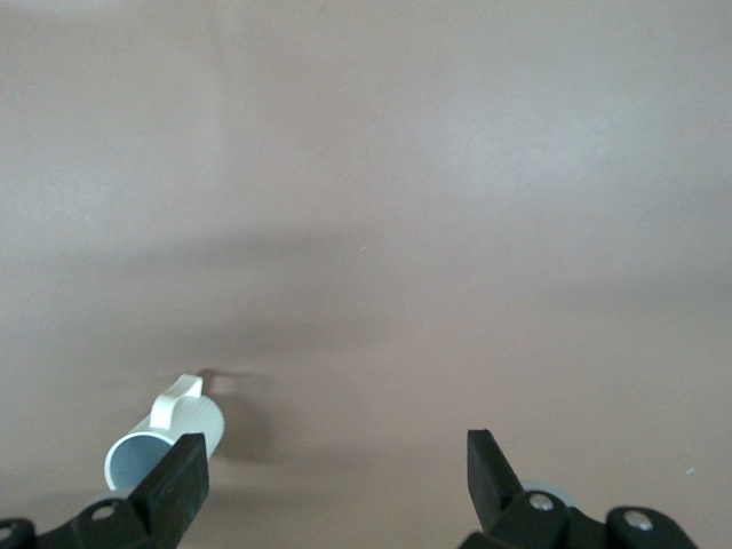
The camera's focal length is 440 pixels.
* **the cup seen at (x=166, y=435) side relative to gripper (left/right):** Left
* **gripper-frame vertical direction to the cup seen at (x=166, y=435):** Down
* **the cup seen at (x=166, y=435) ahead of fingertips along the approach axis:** 22.6 centimeters
